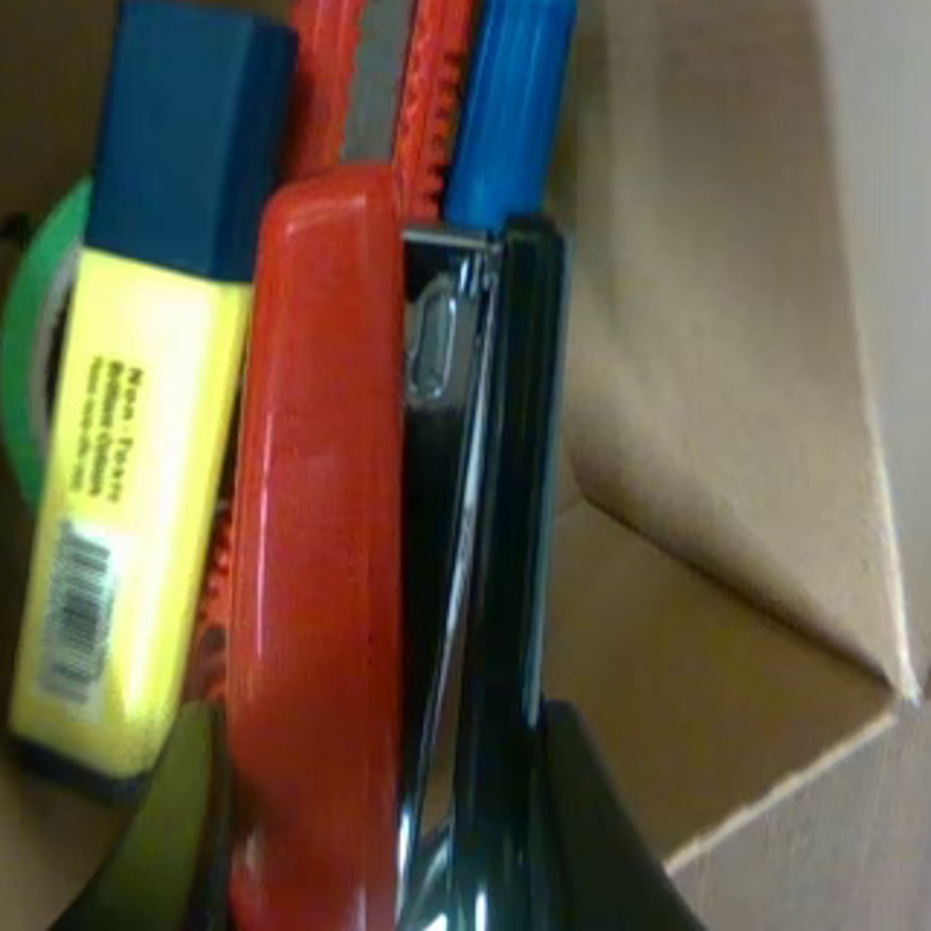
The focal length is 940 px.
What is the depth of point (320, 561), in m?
0.080
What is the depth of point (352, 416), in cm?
8.0
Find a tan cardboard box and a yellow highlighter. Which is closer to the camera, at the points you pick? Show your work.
Tan cardboard box: pixel (929, 143), depth ~ 15.7 cm
Yellow highlighter: pixel (195, 114), depth ~ 12.2 cm
Compare the depths: 12.2 < 15.7
Answer: yellow highlighter
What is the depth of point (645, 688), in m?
0.179
